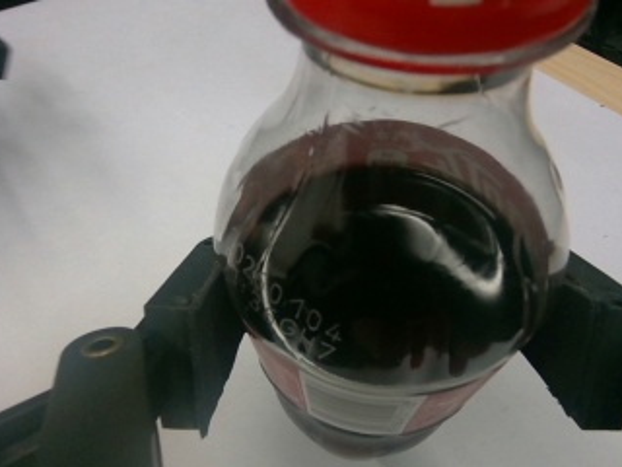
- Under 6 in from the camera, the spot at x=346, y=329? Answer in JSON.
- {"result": true}
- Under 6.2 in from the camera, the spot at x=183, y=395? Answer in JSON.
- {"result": true}
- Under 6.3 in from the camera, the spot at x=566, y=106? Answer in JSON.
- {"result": false}
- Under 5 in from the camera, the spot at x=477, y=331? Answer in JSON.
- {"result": true}
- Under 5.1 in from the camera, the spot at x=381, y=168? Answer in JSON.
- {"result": true}
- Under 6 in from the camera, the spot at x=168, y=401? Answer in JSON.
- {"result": true}
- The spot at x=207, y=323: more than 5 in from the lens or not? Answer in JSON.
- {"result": false}
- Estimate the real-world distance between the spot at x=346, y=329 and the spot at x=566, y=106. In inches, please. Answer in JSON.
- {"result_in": 12.3}
